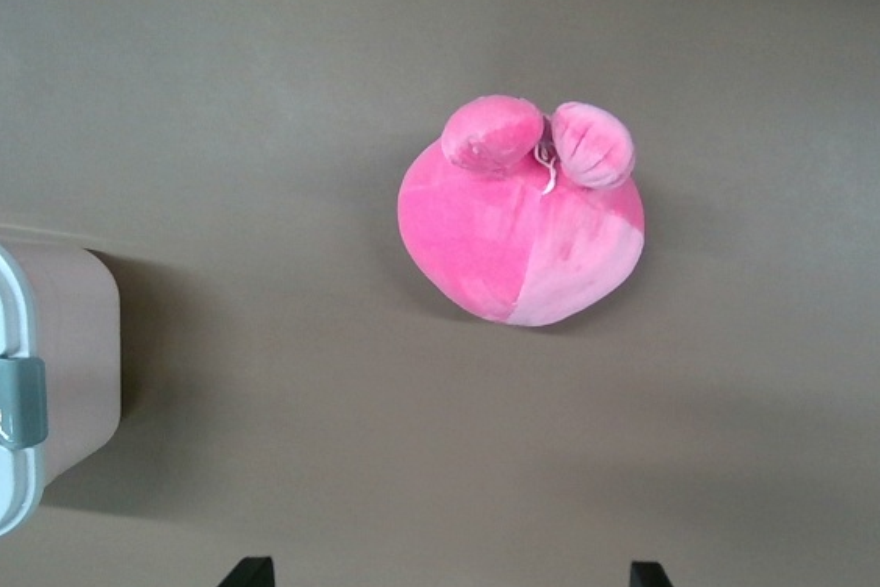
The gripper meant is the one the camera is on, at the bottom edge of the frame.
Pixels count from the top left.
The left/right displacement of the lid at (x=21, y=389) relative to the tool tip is 31.7 centimeters to the left.
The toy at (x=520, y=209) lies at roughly 39.9 centimeters from the camera.
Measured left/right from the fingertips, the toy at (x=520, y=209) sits 2.8 centimeters to the right.
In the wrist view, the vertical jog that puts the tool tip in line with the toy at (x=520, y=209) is 12.8 centimeters up.
